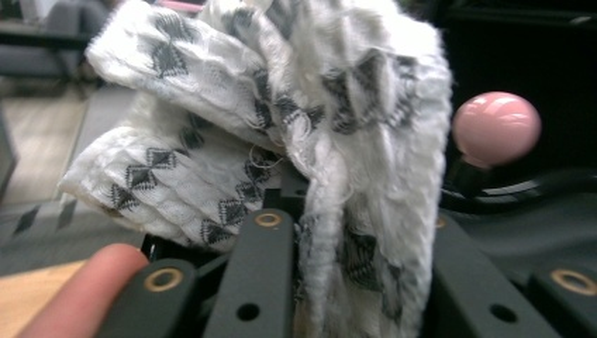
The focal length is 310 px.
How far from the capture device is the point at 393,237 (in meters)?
0.064

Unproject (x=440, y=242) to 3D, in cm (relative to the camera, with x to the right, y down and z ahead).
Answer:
(3.2, 1.7, 6.9)

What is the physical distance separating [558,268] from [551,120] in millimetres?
1201

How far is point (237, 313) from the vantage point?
0.051 m

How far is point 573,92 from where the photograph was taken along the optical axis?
0.922 m

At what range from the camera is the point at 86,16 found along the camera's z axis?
2661mm

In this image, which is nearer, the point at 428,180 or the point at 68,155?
the point at 428,180

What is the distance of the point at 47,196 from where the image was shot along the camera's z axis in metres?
1.434

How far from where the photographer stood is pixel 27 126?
202.9cm

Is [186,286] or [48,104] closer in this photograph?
[186,286]

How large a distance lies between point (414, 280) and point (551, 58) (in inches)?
49.18

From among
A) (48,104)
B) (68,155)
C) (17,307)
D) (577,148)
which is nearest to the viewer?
(17,307)

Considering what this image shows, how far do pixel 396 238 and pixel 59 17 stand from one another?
11.142ft

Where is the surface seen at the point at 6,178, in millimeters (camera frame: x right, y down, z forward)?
(-1334, 41, 1386)

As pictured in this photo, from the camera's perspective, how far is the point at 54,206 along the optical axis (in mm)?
1383

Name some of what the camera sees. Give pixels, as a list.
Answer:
- pink knob (496, 127)

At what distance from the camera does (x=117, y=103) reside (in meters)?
2.645

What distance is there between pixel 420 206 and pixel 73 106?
10.094 ft
